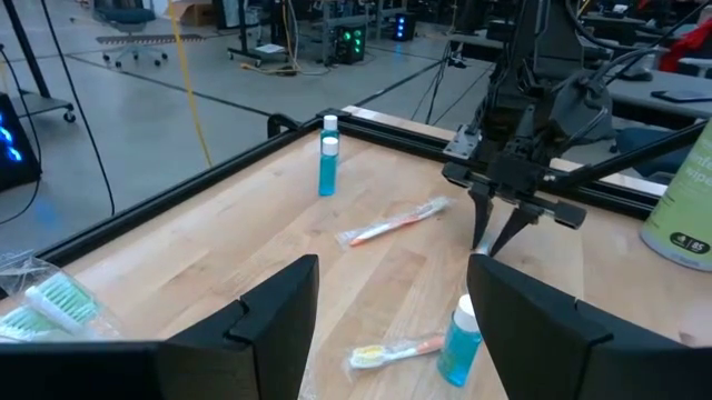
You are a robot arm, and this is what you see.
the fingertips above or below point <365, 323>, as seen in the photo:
Above.
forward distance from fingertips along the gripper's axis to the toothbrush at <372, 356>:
6.5 in.
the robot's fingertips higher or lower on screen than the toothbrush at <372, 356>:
Higher.
